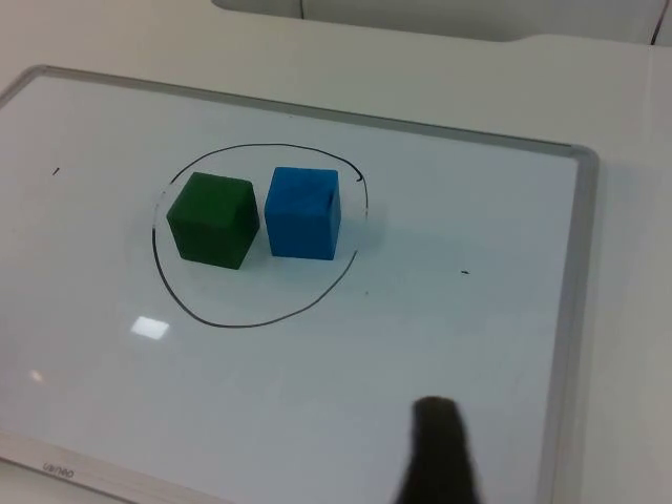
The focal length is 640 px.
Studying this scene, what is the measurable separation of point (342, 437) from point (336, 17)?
1.828 feet

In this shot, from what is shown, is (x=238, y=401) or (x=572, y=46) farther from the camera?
(x=572, y=46)

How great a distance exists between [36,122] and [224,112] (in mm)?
185

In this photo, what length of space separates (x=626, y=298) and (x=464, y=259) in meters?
0.116

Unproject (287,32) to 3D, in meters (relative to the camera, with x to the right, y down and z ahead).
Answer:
(-0.054, -0.270, 0.728)

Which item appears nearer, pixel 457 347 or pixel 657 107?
pixel 457 347

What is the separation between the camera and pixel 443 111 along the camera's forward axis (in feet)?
2.019

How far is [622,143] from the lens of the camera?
571mm

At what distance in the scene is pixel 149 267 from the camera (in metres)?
0.499

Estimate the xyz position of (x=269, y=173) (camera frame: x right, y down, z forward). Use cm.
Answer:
(-5.8, -8.5, 56.3)

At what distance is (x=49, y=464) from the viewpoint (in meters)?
0.397

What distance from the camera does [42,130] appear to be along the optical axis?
2.043 ft

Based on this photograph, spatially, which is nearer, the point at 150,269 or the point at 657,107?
the point at 150,269

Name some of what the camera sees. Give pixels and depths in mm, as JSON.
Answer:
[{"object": "blue cube", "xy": [303, 212], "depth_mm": 453}, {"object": "green cube", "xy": [214, 218], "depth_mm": 458}]

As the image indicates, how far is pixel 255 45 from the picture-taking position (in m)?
0.711

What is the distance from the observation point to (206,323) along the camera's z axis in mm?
460

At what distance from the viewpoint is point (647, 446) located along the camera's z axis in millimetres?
387

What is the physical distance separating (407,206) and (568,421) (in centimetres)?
21.2
